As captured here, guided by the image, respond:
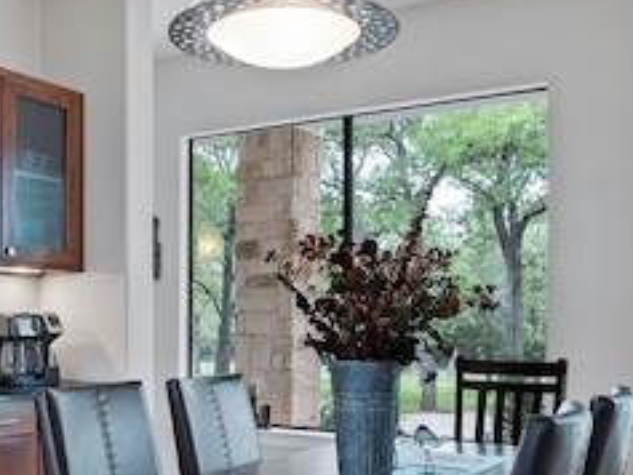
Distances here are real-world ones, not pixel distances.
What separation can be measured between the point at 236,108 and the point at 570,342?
2.53 meters

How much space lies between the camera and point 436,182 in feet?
16.9

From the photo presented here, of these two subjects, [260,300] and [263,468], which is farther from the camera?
[260,300]

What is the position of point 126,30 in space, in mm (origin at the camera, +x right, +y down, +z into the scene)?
(-956, -1017, 4298)

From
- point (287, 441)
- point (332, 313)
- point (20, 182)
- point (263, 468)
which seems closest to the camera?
point (332, 313)

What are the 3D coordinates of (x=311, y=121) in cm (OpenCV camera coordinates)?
(-5, -71, 546)

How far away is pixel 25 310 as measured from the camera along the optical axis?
435cm

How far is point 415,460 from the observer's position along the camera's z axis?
2.81 m

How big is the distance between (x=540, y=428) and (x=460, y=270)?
343 cm

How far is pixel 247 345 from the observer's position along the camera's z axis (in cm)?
564

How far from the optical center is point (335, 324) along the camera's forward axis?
2.23 meters

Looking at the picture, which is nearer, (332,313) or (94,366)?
(332,313)

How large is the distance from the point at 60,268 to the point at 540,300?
2.54m

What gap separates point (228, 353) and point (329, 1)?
3649 millimetres

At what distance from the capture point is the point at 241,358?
5651 millimetres

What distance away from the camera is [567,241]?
15.2 ft

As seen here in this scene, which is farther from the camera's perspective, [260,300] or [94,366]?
[260,300]

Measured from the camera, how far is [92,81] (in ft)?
14.3

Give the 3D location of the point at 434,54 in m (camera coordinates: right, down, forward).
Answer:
(0.64, -1.01, 5.06)

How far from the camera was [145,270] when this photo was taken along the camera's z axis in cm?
428

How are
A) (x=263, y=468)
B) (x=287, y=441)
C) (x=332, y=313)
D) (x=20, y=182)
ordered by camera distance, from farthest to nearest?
1. (x=287, y=441)
2. (x=20, y=182)
3. (x=263, y=468)
4. (x=332, y=313)

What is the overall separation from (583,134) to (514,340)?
114cm

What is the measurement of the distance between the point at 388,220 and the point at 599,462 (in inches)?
129
